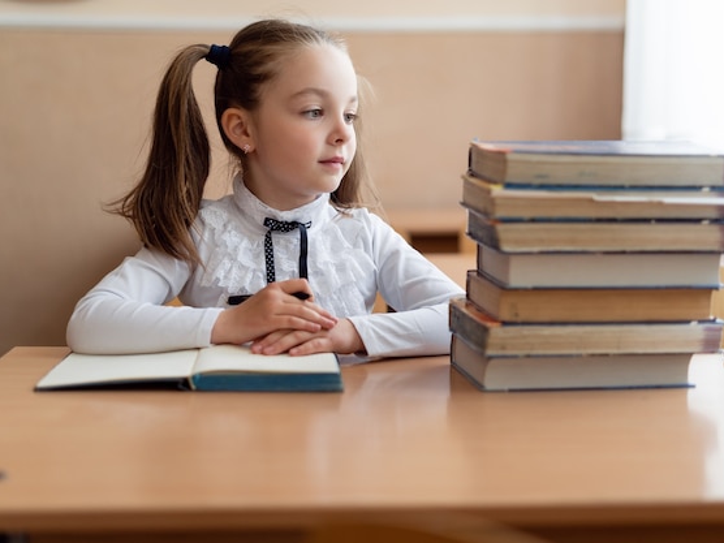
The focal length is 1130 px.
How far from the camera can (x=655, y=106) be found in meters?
3.70

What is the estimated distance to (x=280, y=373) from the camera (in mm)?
1313

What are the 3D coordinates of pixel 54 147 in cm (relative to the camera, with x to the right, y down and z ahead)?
(-116, -46, 426)

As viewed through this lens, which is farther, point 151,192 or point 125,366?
point 151,192

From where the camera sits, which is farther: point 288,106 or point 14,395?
point 288,106

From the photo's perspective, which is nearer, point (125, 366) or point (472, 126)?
point (125, 366)

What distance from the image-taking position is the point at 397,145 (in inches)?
170

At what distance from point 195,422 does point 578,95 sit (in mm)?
3341

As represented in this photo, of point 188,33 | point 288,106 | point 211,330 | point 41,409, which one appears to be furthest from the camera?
point 188,33

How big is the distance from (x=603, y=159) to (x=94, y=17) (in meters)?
3.26

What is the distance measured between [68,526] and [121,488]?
6cm

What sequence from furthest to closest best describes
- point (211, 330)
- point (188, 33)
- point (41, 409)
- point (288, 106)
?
1. point (188, 33)
2. point (288, 106)
3. point (211, 330)
4. point (41, 409)

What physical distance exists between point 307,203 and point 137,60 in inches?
98.0

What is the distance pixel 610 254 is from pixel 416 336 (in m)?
0.33

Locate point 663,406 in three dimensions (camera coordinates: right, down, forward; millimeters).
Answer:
(338, 152, 1267)

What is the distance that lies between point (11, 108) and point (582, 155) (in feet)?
11.1

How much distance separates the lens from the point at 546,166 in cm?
125

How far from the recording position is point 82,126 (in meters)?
4.25

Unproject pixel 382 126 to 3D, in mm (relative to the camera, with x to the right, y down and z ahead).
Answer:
(77, -549, 4301)

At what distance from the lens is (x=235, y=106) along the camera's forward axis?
77.9 inches

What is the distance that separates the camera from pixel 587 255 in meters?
1.29

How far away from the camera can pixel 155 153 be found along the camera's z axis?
192cm

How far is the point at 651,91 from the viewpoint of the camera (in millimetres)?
3728
